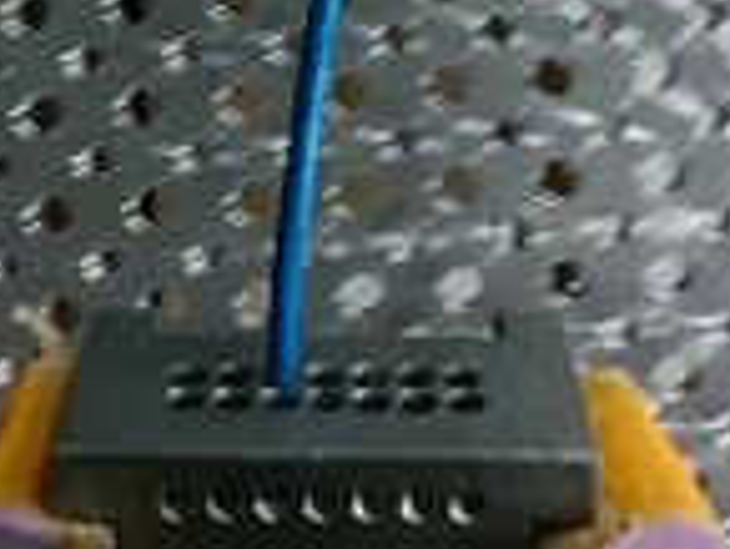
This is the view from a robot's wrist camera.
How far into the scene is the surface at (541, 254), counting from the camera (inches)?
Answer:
Depth: 11.7 inches.
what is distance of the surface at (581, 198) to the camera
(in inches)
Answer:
Estimated at 11.6 inches.
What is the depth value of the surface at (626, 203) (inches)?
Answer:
Looks like 11.6 inches.
